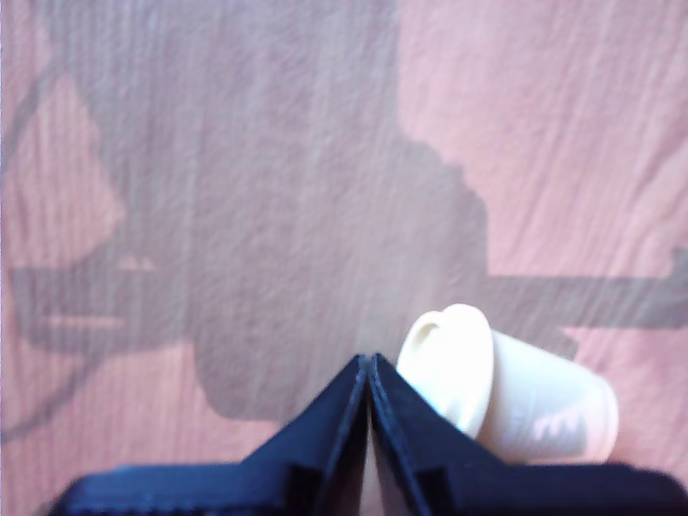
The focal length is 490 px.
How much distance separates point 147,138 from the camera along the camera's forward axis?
0.130 meters

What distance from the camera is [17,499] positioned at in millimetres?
155

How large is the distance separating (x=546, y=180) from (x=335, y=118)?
0.182 feet

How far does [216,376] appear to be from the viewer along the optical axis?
14.1 cm

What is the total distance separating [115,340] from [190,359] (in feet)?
0.074

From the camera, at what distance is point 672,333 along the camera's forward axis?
0.418ft

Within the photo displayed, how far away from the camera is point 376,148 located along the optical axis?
126mm

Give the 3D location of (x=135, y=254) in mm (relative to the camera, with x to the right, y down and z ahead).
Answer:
(-58, -1, 137)

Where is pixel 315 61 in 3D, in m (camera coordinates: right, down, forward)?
(-0.007, -0.050, 0.123)

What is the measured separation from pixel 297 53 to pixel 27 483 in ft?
0.504

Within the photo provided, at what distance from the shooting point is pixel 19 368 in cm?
14.6

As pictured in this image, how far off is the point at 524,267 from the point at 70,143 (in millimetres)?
125

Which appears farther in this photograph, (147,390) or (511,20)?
(147,390)

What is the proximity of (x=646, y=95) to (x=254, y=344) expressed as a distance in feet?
0.390

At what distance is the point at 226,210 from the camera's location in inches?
5.20

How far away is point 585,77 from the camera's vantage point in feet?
0.389

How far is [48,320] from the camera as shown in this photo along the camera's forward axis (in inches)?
5.61

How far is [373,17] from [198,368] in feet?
0.345

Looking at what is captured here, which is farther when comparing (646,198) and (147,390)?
(147,390)

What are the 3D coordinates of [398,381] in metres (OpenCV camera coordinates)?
(0.013, 0.028, 0.112)
